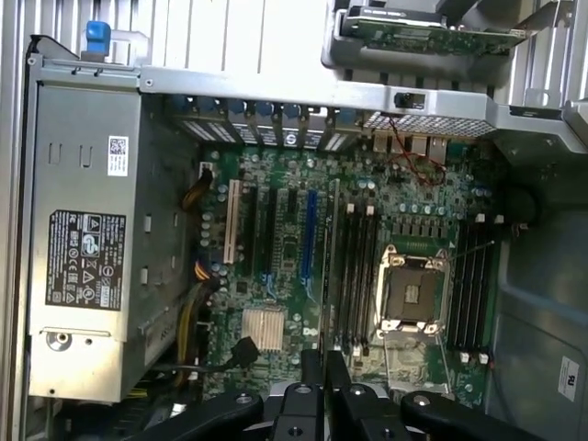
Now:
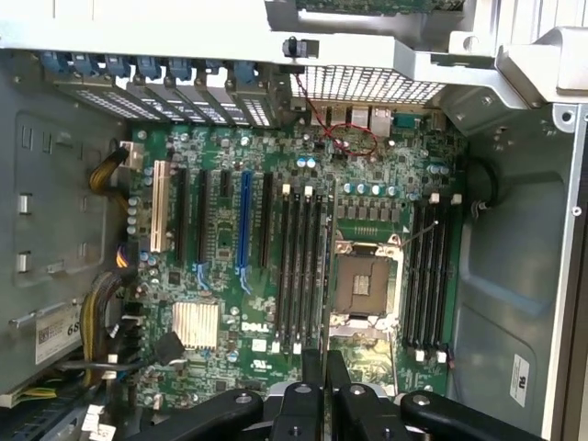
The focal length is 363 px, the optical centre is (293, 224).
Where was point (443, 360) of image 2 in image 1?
[485, 361]
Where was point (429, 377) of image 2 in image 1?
[469, 376]
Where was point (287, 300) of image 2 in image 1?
[345, 308]
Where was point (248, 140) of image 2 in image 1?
[313, 162]
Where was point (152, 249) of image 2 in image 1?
[226, 260]
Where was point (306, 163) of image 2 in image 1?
[367, 185]
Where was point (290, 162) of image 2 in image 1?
[351, 183]
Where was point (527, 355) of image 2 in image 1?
[576, 357]
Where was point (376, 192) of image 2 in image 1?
[427, 211]
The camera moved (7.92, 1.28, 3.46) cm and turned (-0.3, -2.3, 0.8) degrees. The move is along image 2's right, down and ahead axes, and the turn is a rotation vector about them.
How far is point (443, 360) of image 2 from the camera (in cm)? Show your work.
Same point in image 1: (485, 361)
Lens distortion: small
Without the rotation = (485, 361) rotated by (0.3, 2.3, -0.8) degrees = (506, 359)
Disparity in x = 506 - 443 = 63 px
Pixels from centre = 506 - 293 = 213 px
Depth = (focal length × move right - pixels from centre × move ahead) / disparity = (363 × 7.92 - 213 × 3.46) / 63 = (2874.96 - 736.98) / 63 = 2137.98 / 63 = 33.9 cm
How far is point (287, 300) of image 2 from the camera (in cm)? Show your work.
Same point in image 1: (345, 308)
Lens distortion: small
Without the rotation = (345, 308) rotated by (0.3, 2.3, -0.8) degrees = (361, 306)
Disparity in x = 361 - 287 = 74 px
Pixels from centre = 361 - 293 = 68 px
Depth = (focal length × move right - pixels from centre × move ahead) / disparity = (363 × 7.92 - 68 × 3.46) / 74 = (2874.96 - 235.28) / 74 = 2639.68 / 74 = 35.7 cm
